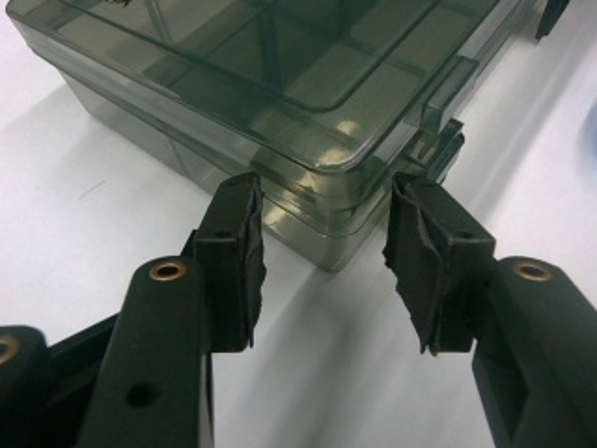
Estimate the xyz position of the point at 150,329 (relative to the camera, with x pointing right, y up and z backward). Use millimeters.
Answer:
(-21, -15, -58)

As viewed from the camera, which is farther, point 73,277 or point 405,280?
point 73,277

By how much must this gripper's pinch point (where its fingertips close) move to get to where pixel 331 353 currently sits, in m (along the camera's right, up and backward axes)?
(-0.001, -0.035, -0.004)

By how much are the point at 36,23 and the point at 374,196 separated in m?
0.124

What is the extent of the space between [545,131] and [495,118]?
1.9 centimetres

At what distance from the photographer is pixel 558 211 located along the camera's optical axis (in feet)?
0.443

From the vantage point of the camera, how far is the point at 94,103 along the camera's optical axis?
15.3cm

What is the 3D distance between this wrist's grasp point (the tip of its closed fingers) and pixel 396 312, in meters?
0.032

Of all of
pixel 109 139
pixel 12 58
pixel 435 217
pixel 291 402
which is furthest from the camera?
pixel 12 58

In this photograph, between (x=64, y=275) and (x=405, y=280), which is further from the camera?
(x=64, y=275)

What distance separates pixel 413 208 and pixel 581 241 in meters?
0.082

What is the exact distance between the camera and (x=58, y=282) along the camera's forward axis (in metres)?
0.132

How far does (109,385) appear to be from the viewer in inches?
1.93

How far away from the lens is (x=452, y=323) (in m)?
0.075

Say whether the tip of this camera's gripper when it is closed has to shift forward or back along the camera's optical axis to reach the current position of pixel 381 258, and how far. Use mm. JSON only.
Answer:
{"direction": "forward", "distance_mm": 18}

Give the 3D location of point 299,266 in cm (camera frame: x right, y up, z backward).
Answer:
(0.0, -1.3, -13.0)

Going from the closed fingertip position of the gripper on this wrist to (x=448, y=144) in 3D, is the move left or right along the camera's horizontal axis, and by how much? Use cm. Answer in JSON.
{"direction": "right", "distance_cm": 2.9}

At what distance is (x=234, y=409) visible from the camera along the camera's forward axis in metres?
0.109

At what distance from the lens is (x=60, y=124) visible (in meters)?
0.169

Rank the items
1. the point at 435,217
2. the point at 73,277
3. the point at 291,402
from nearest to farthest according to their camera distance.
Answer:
1. the point at 435,217
2. the point at 291,402
3. the point at 73,277

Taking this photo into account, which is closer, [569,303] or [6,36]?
[569,303]

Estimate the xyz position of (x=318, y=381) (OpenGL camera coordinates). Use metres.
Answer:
(0.005, -0.044, -0.112)

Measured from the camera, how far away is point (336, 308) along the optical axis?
0.122 meters

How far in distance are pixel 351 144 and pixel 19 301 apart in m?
0.117

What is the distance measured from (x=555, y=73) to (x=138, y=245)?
0.590 feet

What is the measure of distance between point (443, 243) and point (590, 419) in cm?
3.4

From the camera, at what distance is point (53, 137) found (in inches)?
6.49
